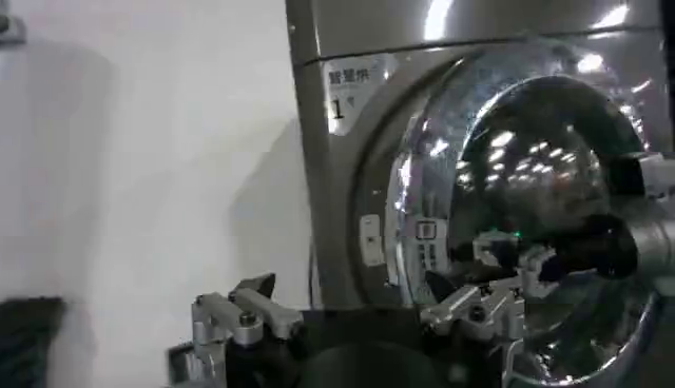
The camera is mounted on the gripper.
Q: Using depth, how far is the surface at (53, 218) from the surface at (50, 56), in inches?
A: 23 inches.
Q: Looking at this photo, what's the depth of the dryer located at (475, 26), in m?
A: 0.59 metres.
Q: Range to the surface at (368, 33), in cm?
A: 58 centimetres.
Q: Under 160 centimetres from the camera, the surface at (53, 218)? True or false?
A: True.
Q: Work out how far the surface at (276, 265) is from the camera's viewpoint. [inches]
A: 49 inches.
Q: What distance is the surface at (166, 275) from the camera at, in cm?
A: 122 centimetres.
